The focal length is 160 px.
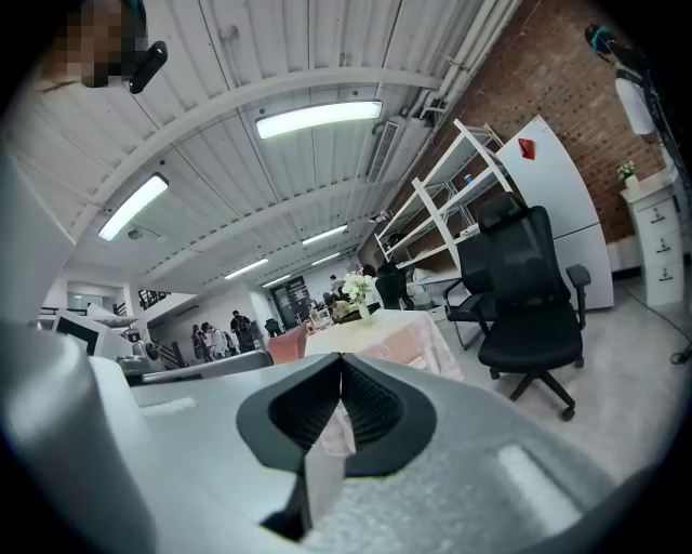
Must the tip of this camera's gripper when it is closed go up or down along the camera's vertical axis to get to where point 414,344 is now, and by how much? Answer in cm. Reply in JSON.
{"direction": "down", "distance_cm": 25.3}

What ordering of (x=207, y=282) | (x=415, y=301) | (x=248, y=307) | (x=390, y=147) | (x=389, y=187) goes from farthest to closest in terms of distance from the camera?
(x=248, y=307)
(x=207, y=282)
(x=389, y=187)
(x=415, y=301)
(x=390, y=147)

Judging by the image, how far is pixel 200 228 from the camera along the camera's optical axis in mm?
2218

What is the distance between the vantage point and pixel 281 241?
417.8 centimetres

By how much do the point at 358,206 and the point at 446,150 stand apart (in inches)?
97.79

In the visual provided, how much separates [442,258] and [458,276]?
96.5 cm

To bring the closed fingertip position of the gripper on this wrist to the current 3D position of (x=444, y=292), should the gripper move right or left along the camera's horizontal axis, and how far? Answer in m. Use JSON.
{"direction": "right", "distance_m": 0.935}

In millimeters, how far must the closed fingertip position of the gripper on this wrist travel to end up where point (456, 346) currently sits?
1900

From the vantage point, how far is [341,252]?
5704mm

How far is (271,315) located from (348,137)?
553.1 cm

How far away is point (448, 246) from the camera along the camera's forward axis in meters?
1.86

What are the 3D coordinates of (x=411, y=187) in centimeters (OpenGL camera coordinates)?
(134.1, 166.7, -282.7)

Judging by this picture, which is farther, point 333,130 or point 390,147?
point 390,147

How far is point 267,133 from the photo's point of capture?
1.08m

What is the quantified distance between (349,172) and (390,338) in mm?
2895

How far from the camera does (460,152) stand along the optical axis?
4.169 ft

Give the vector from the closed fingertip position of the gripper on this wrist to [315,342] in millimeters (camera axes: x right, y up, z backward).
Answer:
(-176, -412, -934)

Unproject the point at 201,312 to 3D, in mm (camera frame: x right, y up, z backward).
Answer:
(-4949, -1367, -4614)

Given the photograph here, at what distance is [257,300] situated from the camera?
530.5cm

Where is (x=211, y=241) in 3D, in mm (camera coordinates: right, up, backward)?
(-2366, 569, -2459)

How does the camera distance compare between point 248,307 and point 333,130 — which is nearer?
point 333,130

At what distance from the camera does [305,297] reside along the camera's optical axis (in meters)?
5.39

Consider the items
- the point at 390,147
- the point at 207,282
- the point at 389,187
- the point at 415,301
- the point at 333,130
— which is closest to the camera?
the point at 333,130

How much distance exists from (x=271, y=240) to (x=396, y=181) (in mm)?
3225

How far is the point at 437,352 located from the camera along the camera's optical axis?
25.32 inches

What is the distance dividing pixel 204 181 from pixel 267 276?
4170 millimetres
